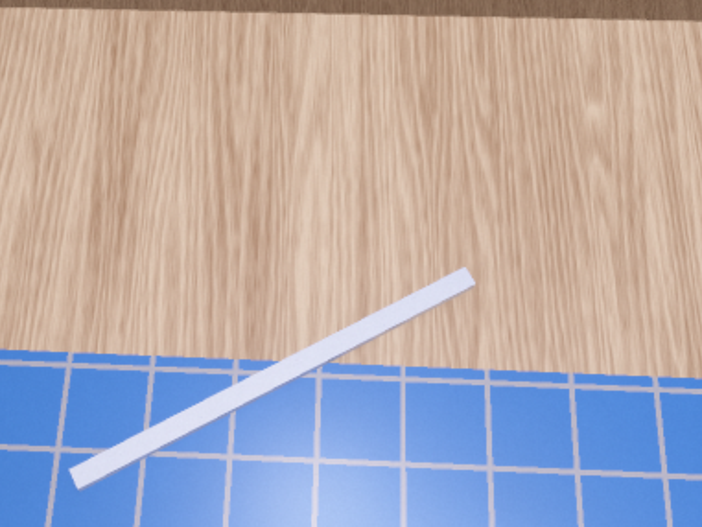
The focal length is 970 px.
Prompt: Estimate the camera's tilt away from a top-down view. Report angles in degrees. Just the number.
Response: 20

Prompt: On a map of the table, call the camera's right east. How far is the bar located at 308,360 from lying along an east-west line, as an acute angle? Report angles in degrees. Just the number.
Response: 29

